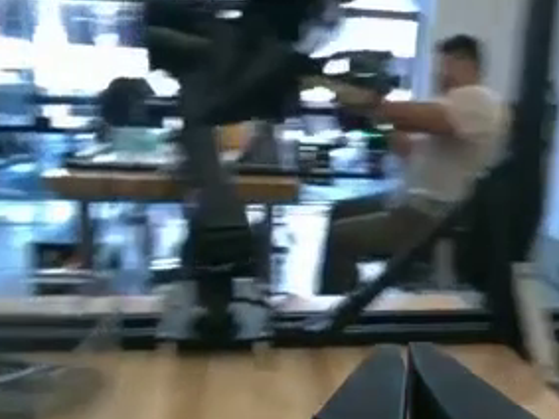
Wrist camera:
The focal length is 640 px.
**Question:** What is the Euclidean distance between the spot at pixel (281,323) and the spot at pixel (419,251) in cm? A rough figure will do.
**Answer:** From the spot at pixel (281,323) to the spot at pixel (419,251) it is 19 centimeters.

**Question:** Is it the case that the spot at pixel (6,336) is closer to the camera than the spot at pixel (295,107)? (Y/N)
**Answer:** N

**Question:** Estimate how far from the lens the spot at pixel (281,323) is. Measure in cm. A rough figure will do.
**Answer:** The estimated depth of the spot at pixel (281,323) from the camera is 78 centimeters.

**Question:** how far behind the spot at pixel (157,358), depth-wise, is the spot at pixel (72,78) in cm? A rough figure will do.
**Answer:** The front-to-back separation from the spot at pixel (157,358) back to the spot at pixel (72,78) is 353 centimeters.

**Question:** How much distance separates the camera from the spot at pixel (419,251) in cm? A rough figure will do.
**Answer:** From the viewpoint of this photo, the spot at pixel (419,251) is 74 centimeters away.

